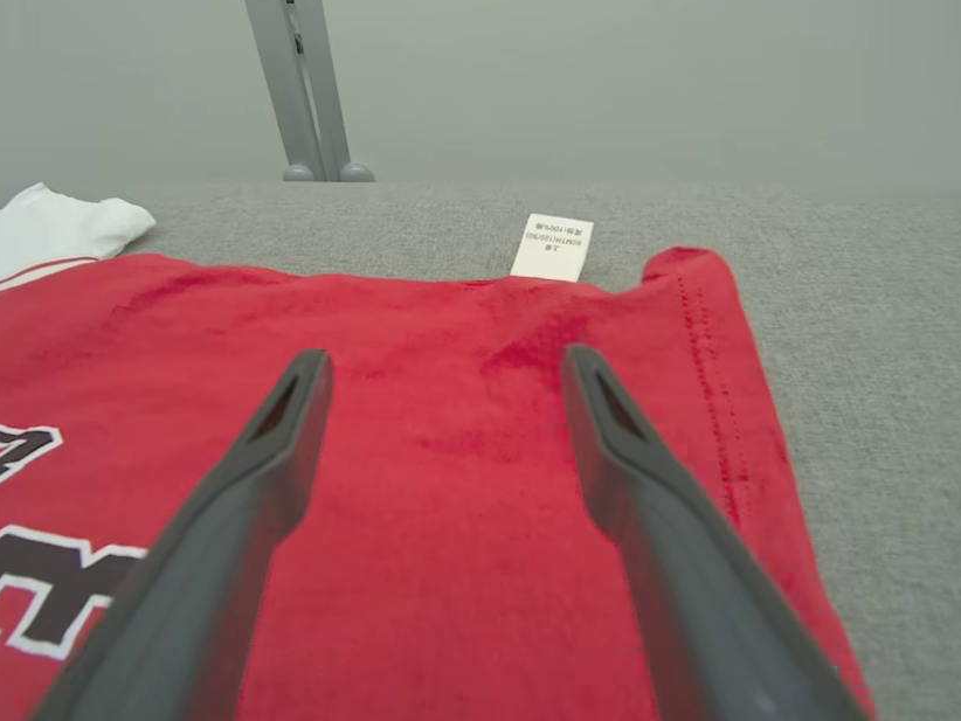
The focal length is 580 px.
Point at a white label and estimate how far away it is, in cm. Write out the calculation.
Position in the image: (552, 247)
Opposite edges: (519, 244), (588, 254)
Apparent size = √((588 − 519)² + (254 − 244)²) = 70 px
Physical size ≈ 2.7 cm
Distance = focal length × physical size / apparent size = 580 × 2.7 / 70 = 22.4 cm
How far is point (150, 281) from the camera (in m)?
0.232
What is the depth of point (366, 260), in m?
0.268
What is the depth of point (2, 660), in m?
0.137
